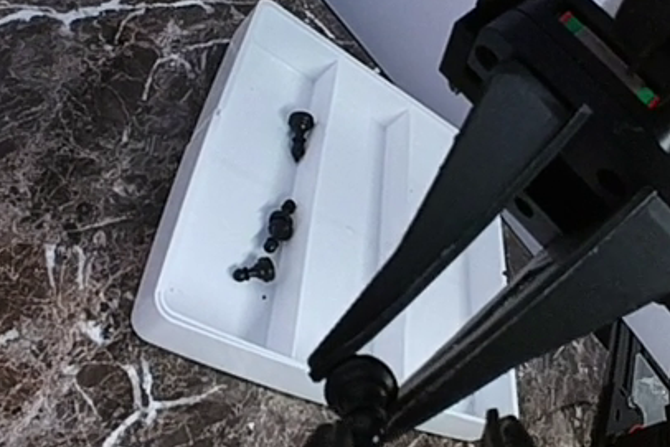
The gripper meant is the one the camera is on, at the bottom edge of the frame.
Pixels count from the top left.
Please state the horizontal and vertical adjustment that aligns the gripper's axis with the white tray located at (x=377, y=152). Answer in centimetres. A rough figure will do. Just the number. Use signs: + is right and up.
-3, -11
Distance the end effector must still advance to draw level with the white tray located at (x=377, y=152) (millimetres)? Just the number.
370
